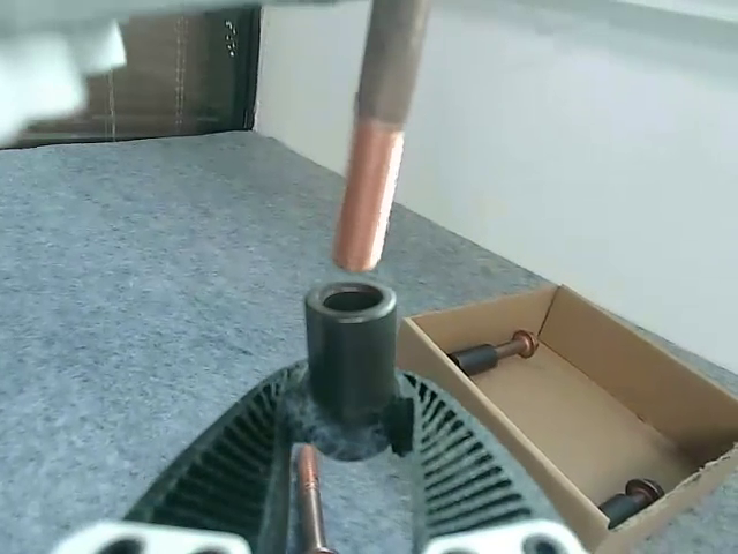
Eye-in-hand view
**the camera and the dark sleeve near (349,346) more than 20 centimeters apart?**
no

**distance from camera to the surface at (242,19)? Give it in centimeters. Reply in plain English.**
The surface at (242,19) has a depth from the camera of 69.5 centimeters.

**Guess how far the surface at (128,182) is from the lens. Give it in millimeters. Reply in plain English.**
The camera is separated from the surface at (128,182) by 537 millimeters.

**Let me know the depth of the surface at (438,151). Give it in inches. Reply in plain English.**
The z-distance from the camera to the surface at (438,151) is 22.1 inches.

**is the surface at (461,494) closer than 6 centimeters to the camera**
no

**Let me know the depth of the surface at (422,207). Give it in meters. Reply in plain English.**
Measured from the camera, the surface at (422,207) is 0.596 meters away.

